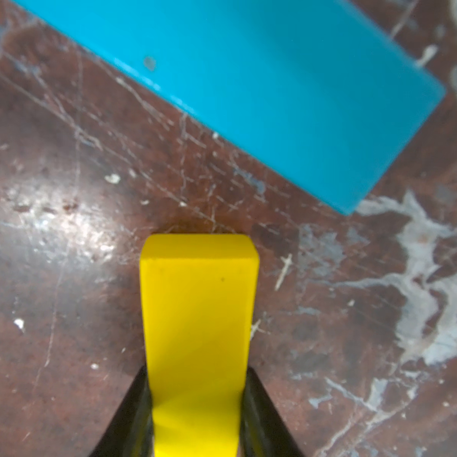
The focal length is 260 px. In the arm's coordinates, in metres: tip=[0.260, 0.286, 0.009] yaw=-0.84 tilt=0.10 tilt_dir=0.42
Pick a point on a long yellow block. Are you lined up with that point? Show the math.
Long yellow block: at (198, 272)
Spot straight below the gripper: (197, 374)
Offset right in the image ≈ -0.001 m
Offset up in the image ≈ 0.049 m
Image right, in the arm's axes = (cos(yaw), sin(yaw)) = (cos(-0.84), sin(-0.84)) = (0.667, -0.745)
Image up, in the arm's axes = (-sin(yaw), cos(yaw)) = (0.745, 0.667)
Move = offset right × image right + offset up × image up = -0.001 × (0.667, -0.745) + 0.049 × (0.745, 0.667) = (0.036, 0.033) m
Target = tip + move = (0.260, 0.286) + (0.036, 0.033) = (0.296, 0.319) m
Distance to move = √(0.036² + 0.033²) = 0.049 m
Lined up (within 0.02 m)? 0.049 ≥ 0.02, so no
